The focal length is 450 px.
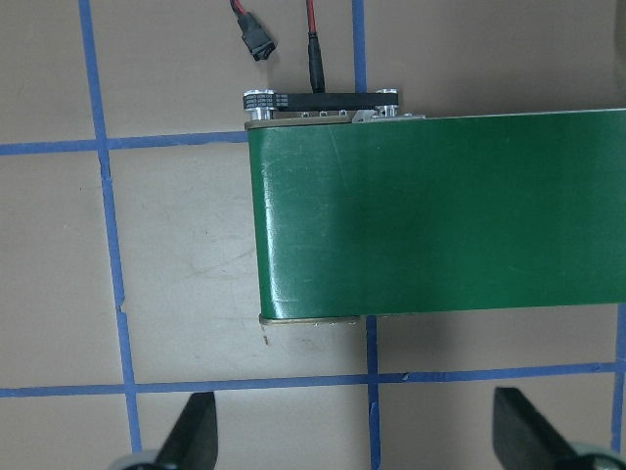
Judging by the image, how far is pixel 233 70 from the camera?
0.402m

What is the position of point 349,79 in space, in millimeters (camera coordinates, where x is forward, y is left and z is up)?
(401, -30, 139)

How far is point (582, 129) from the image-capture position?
0.341 m

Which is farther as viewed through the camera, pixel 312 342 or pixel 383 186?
pixel 312 342

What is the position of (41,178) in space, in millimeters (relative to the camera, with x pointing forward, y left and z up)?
(420, 254, 54)

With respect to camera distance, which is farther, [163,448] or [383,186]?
[383,186]

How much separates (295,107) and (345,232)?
0.103 meters

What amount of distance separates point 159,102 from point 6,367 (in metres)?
0.305

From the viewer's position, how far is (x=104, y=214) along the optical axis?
0.424 metres

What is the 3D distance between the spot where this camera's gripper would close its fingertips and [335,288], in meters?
0.197

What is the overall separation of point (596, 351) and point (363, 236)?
0.272m

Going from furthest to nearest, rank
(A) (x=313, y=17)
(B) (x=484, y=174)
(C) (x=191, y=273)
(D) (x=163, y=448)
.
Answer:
(C) (x=191, y=273), (A) (x=313, y=17), (B) (x=484, y=174), (D) (x=163, y=448)

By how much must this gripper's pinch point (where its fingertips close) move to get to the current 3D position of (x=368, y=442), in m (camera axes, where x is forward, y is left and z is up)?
(0.295, -0.040, -0.148)

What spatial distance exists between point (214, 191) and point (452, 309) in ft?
0.763

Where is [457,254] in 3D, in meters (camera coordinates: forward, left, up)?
(0.354, -0.110, -0.013)

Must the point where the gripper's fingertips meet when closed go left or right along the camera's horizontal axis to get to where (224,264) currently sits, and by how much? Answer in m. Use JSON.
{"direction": "left", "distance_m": 0.099}

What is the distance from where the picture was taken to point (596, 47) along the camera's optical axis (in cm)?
39.6

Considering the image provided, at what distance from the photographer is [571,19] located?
393 mm

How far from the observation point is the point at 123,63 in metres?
0.402

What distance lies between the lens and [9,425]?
1.504ft

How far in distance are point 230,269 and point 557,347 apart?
1.059ft

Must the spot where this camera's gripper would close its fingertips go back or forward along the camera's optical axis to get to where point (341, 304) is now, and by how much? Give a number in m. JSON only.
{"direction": "forward", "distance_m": 0.198}

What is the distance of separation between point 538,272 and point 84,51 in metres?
0.427

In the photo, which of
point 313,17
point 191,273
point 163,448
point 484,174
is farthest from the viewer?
point 191,273

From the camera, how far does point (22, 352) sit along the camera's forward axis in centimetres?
44.6

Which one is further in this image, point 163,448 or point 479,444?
point 479,444

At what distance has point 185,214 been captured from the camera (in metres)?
0.423
